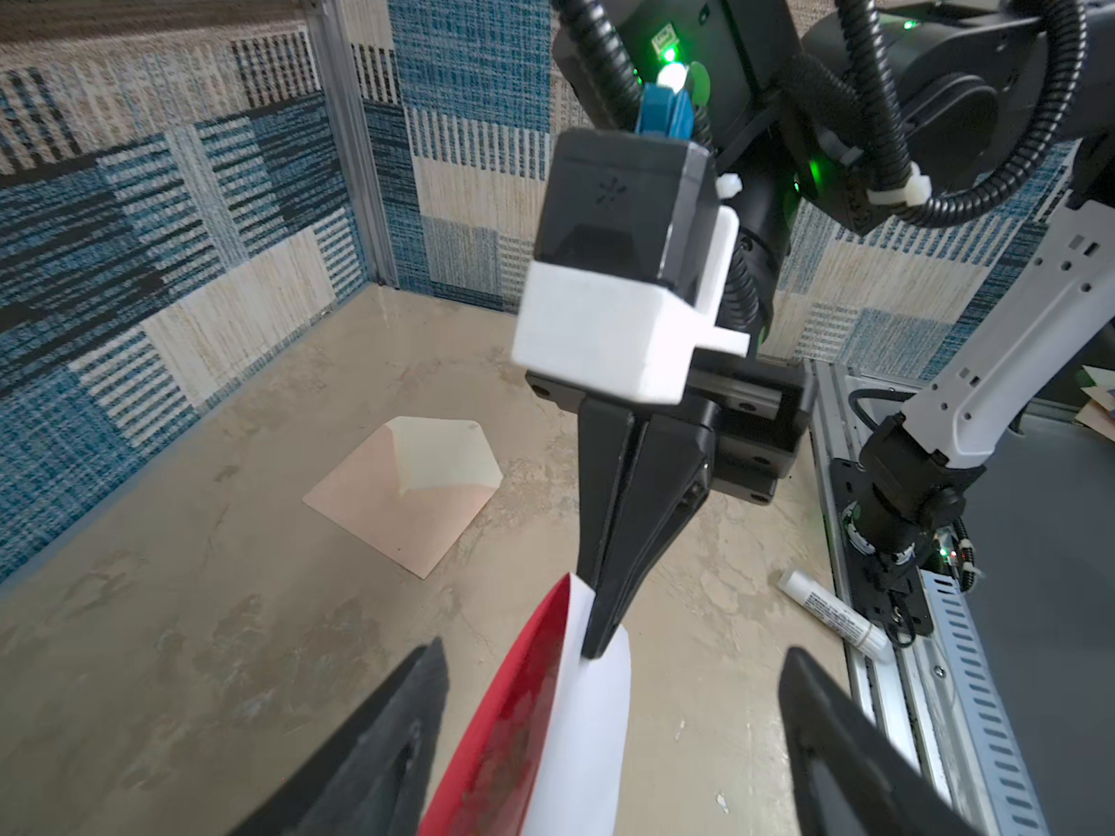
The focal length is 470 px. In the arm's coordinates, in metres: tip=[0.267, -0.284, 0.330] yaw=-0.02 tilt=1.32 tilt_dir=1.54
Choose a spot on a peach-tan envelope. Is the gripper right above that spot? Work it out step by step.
Peach-tan envelope: pixel (408, 499)
Where the gripper would land: below the image
Offset right in the image ≈ -0.188 m
Offset up in the image ≈ 0.274 m
Image right, in the arm's axes = (cos(yaw), sin(yaw)) = (cos(-0.02), sin(-0.02)) = (1.000, -0.020)
Image up, in the arm's axes = (-sin(yaw), cos(yaw)) = (0.020, 1.000)
Move = offset right × image right + offset up × image up = -0.188 × (1.000, -0.020) + 0.274 × (0.020, 1.000) = (-0.183, 0.278) m
Target = tip + move = (0.267, -0.284) + (-0.183, 0.278) = (0.084, -0.006) m
Length of the move = √((-0.183)² + 0.278²) = 0.333 m
Lined up (within 0.02 m)? 0.333 ≥ 0.02, so no
